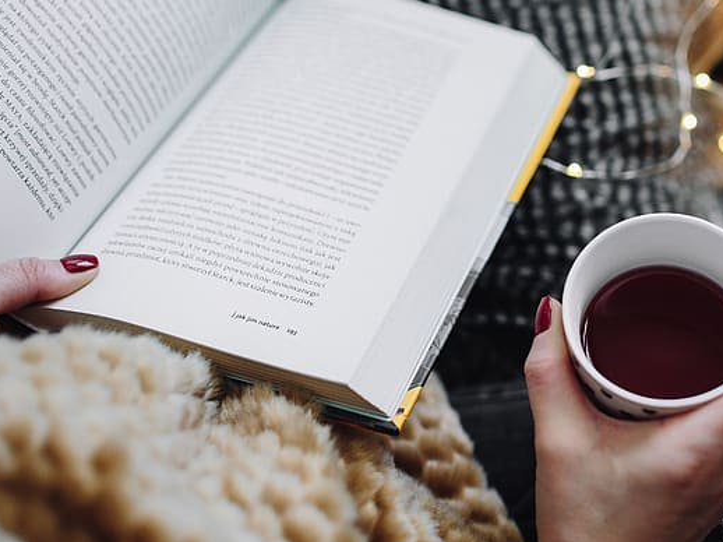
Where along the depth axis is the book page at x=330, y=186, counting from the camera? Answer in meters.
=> 0.541 m
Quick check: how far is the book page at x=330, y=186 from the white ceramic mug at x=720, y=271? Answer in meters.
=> 0.167 m
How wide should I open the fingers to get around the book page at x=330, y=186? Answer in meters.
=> 0.143 m
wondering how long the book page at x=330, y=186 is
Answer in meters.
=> 0.207 m
